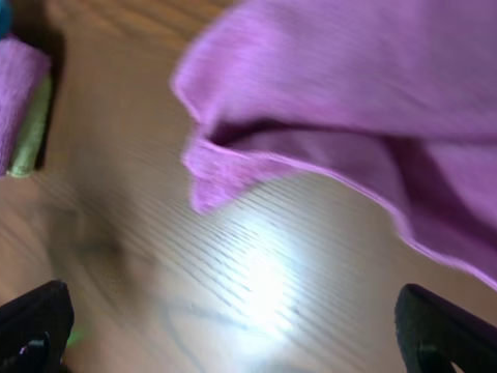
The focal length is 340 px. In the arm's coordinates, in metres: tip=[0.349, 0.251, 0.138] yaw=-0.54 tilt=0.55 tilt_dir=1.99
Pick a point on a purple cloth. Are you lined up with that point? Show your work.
Purple cloth: pixel (381, 93)
Going straight down, the gripper lands at: (329, 213)
Error right in the picture ≈ 0.030 m
Error up in the picture ≈ 0.073 m
Picture right, in the arm's axes = (cos(yaw), sin(yaw)) = (cos(-0.54), sin(-0.54)) = (0.858, -0.514)
Picture up, in the arm's axes = (-sin(yaw), cos(yaw)) = (0.514, 0.858)
Move = error right × picture right + error up × picture up = 0.030 × (0.858, -0.514) + 0.073 × (0.514, 0.858) = (0.063, 0.047) m
Target = tip + move = (0.349, 0.251) + (0.063, 0.047) = (0.412, 0.298) m
Distance to move = √(0.063² + 0.047²) = 0.079 m
Lined up (within 0.02 m)? 0.079 ≥ 0.02, so no
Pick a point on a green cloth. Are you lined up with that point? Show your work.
Green cloth: pixel (31, 134)
Going straight down, the gripper lands at: (329, 213)
Error right in the picture ≈ -0.289 m
Error up in the picture ≈ 0.055 m
Picture right, in the arm's axes = (cos(yaw), sin(yaw)) = (cos(-0.54), sin(-0.54)) = (0.858, -0.514)
Picture up, in the arm's axes = (-sin(yaw), cos(yaw)) = (0.514, 0.858)
Move = error right × picture right + error up × picture up = -0.289 × (0.858, -0.514) + 0.055 × (0.514, 0.858) = (-0.220, 0.196) m
Target = tip + move = (0.349, 0.251) + (-0.220, 0.196) = (0.129, 0.447) m
Distance to move = √((-0.220)² + 0.196²) = 0.295 m
Lined up (within 0.02 m)? 0.295 ≥ 0.02, so no
